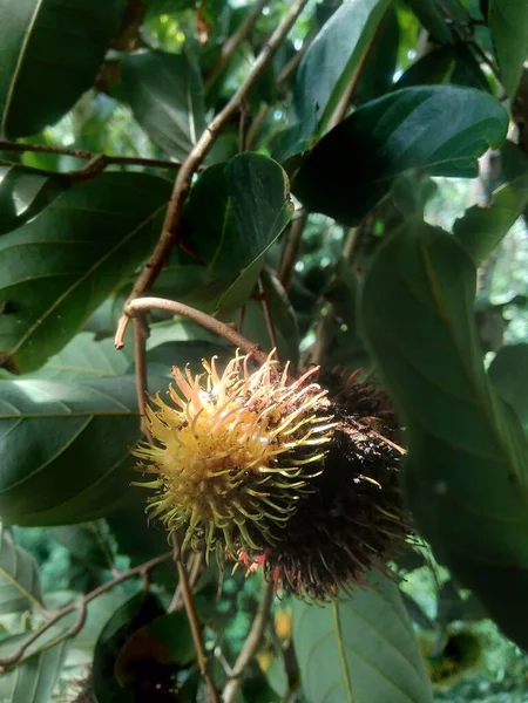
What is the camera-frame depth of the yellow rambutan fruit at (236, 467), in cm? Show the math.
Edge pixels: (236, 351), (235, 559)
Real span across the view ≈ 5.6 cm
Span in pixels = √((236 − 235)² + (559 − 351)²) = 208 px
Focal length ≈ 550 px
Distance = focal length × real span ÷ span in pixels = 550 × 5.6 ÷ 208 = 14.8 cm
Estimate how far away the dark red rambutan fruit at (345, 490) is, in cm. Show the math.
Edge pixels: (379, 389), (289, 593)
Real span across the view ≈ 6.3 cm
Span in pixels = √((379 − 289)² + (593 − 389)²) = 223 px
Distance = focal length × real span ÷ span in pixels = 550 × 6.3 ÷ 223 = 15.5 cm
